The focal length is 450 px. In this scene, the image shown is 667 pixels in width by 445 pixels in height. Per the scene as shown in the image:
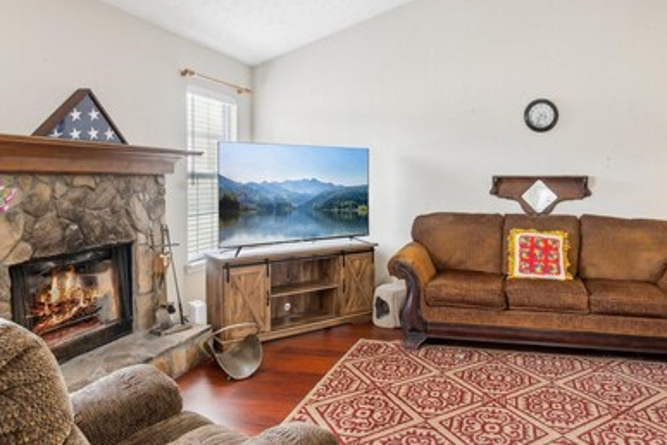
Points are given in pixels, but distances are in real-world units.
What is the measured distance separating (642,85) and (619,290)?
1833 mm

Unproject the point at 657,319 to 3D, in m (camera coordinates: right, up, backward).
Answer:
(2.21, -0.66, -2.84)

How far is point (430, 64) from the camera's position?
407cm

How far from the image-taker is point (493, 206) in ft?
13.1

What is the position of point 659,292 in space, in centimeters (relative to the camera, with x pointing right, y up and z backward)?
(232, -50, -294)

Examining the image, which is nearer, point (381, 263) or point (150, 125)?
point (150, 125)

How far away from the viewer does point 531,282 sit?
3.22 metres

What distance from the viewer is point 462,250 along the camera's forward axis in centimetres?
374

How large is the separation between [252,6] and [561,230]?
9.89 ft

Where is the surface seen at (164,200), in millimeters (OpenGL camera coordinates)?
(-1206, 179, -3491)

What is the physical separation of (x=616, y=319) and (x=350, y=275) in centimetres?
208

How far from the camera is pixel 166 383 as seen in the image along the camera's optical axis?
1759 mm

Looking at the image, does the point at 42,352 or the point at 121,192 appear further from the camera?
the point at 121,192

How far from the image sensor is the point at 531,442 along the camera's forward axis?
2160 mm

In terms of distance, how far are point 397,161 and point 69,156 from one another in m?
2.63

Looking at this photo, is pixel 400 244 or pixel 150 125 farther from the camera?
pixel 400 244

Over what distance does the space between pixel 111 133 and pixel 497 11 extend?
3313mm

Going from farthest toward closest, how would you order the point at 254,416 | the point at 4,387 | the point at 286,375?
the point at 286,375 → the point at 254,416 → the point at 4,387

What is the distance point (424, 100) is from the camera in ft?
13.5

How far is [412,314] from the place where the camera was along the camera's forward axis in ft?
11.0

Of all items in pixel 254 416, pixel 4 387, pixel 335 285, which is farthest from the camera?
pixel 335 285

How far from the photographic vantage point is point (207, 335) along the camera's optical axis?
132 inches

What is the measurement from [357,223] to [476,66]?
6.02 feet
